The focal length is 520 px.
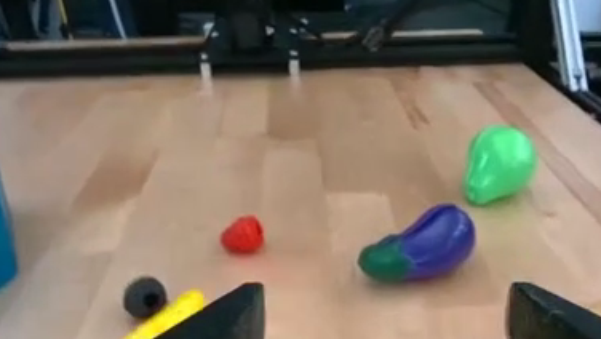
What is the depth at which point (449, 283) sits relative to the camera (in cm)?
29.3

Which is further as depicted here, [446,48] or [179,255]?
[446,48]

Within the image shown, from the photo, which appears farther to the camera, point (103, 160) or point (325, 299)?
point (103, 160)

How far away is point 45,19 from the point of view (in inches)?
90.62

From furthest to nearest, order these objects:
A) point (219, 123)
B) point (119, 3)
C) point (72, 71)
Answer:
1. point (119, 3)
2. point (72, 71)
3. point (219, 123)

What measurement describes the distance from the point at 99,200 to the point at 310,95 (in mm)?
263

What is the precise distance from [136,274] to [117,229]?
5.6 centimetres

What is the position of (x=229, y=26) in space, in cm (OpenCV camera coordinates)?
(-8.5, -17.1, 65.3)

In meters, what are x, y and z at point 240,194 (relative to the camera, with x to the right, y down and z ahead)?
(-0.045, 0.019, 0.395)

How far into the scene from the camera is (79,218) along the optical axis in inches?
14.75

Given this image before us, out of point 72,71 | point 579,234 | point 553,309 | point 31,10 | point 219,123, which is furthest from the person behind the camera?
point 31,10

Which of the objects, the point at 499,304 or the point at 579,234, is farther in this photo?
the point at 579,234

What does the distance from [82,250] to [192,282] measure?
8.6 centimetres

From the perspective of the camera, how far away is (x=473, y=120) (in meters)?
0.50

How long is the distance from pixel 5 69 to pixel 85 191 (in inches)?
13.50

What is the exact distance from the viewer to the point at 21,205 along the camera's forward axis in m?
0.40

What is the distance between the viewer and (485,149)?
14.29 inches

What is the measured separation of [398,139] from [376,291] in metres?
0.21

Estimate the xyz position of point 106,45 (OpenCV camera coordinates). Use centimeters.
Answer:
(-26.0, -16.5, 73.3)

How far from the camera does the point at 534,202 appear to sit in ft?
1.21

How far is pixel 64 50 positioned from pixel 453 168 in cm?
54.3

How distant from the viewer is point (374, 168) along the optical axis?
0.42 m

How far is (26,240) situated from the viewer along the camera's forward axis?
1.158ft
